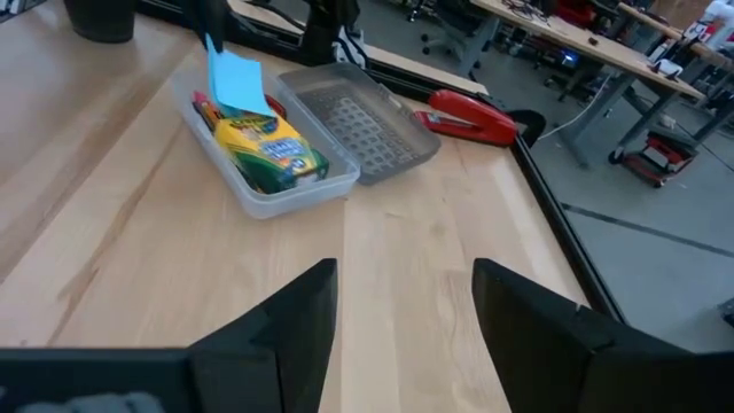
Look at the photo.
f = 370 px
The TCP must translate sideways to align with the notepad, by 145 mm to the left.
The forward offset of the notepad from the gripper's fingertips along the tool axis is 302 mm.
